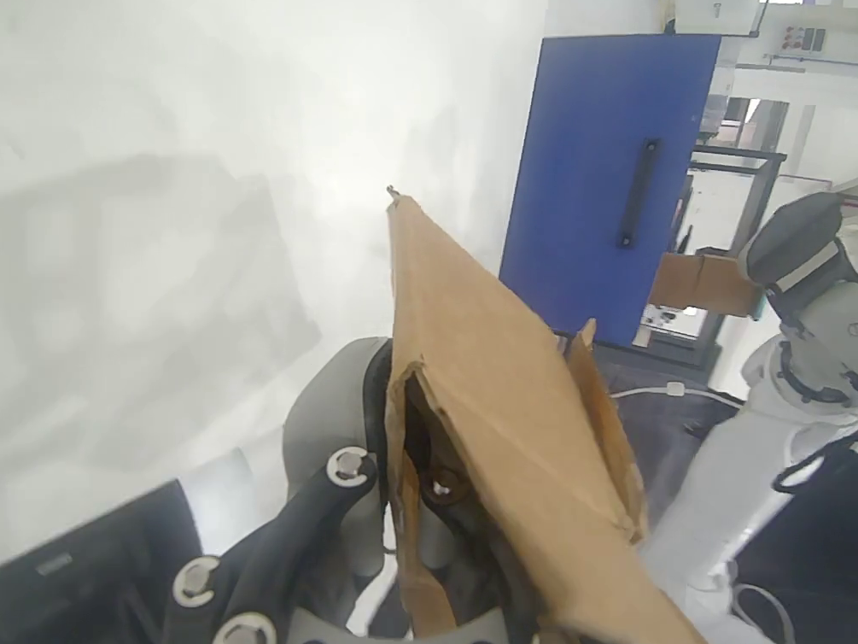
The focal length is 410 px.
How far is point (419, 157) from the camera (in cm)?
32.8
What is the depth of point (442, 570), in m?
0.09
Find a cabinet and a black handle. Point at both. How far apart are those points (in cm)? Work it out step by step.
Cabinet: at (581, 184), depth ≈ 57.4 cm
Black handle: at (637, 190), depth ≈ 53.6 cm
Gap across the image ≈ 6.5 cm
Depth gap = 57.4 - 53.6 = 3.8 cm
Distance = √(gap across the image² + depth gap²) = √(6.5² + 3.8²) = 7.5 cm
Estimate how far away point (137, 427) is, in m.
0.19
